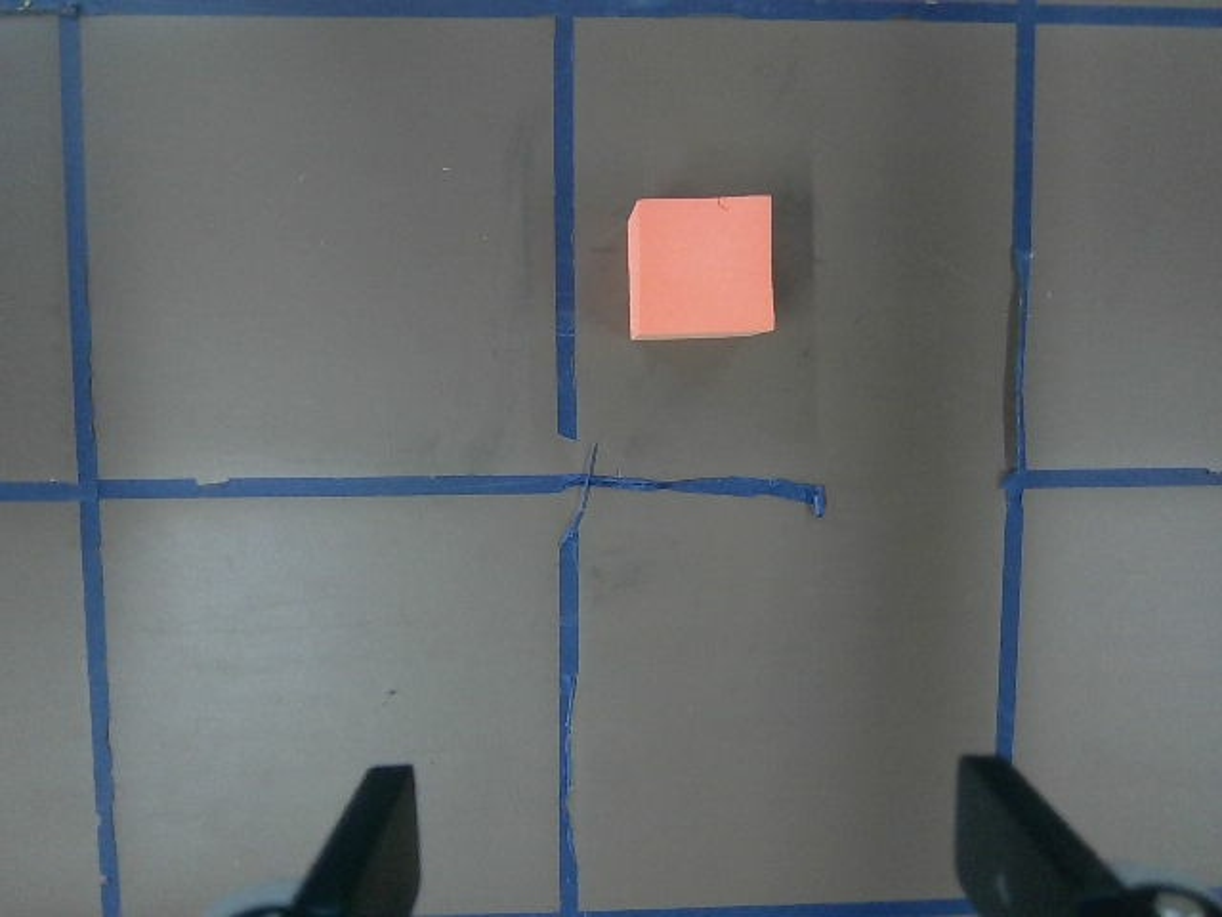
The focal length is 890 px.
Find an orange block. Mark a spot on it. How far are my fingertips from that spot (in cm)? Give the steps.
Where the fingertips would meet: pixel (681, 780), depth: about 16.0 cm
Orange block: pixel (697, 249), depth: about 39.7 cm
Ahead = object depth - fingertip depth = 39.7 - 16.0 = 23.7 cm
Right of the fingertips: about 2.6 cm
Down from the fingertips: about -15.3 cm
Straight-line distance = sqrt(ahead^2 + right^2 + down^2) = sqrt(23.7^2 + 2.6^2 + (-15.3)^2) = 28.3 cm
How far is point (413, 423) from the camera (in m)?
0.46
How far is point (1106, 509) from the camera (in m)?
0.48
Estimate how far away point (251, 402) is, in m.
0.45
